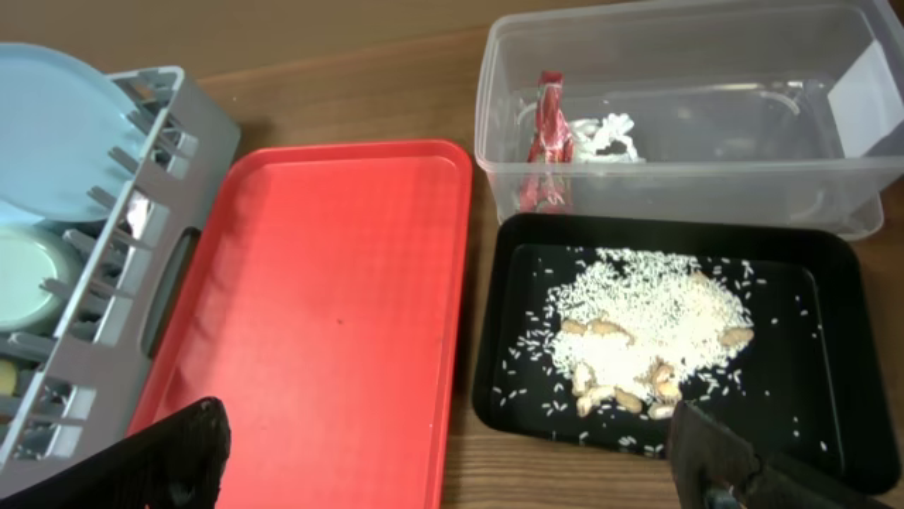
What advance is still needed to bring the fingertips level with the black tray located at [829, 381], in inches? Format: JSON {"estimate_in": 7.7}
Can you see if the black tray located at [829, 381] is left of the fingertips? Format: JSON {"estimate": false}
